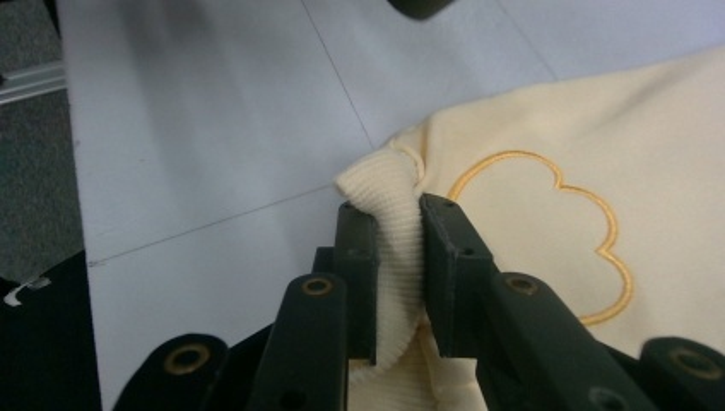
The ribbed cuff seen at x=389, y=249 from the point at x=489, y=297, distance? 29 millimeters
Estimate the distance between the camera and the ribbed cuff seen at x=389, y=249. 89 millimeters
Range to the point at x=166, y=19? 169 millimeters
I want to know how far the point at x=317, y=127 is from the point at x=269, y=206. 39 millimeters
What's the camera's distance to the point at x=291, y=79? 160 millimeters
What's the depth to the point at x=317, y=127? 151 millimeters
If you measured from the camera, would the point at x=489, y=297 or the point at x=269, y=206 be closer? The point at x=489, y=297
